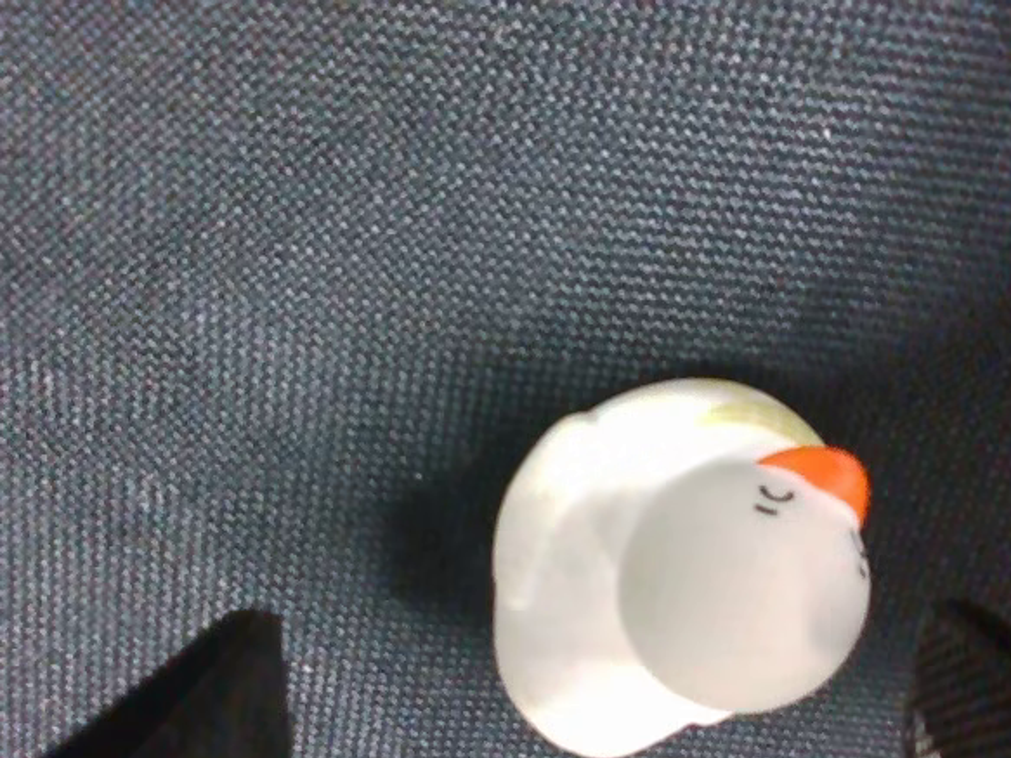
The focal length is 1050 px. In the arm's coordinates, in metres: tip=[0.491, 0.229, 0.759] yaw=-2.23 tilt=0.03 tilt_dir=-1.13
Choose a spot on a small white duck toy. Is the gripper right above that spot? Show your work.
Small white duck toy: at (677, 581)
Where the gripper would land: (593, 674)
Error right in the image ≈ 0.009 m
Error up in the image ≈ 0.017 m
Image right, in the arm's axes = (cos(yaw), sin(yaw)) = (cos(-2.23), sin(-2.23)) = (-0.612, -0.790)
Image up, in the arm's axes = (-sin(yaw), cos(yaw)) = (0.790, -0.612)
Move = error right × image right + error up × image up = 0.009 × (-0.612, -0.790) + 0.017 × (0.790, -0.612) = (0.008, -0.018) m
Goal = tip + move = (0.491, 0.229) + (0.008, -0.018) = (0.499, 0.211) m
Length of the move = √(0.008² + (-0.018)²) = 0.01970 m
Lined up (within 0.02 m)? 0.01970 < 0.02, so yes
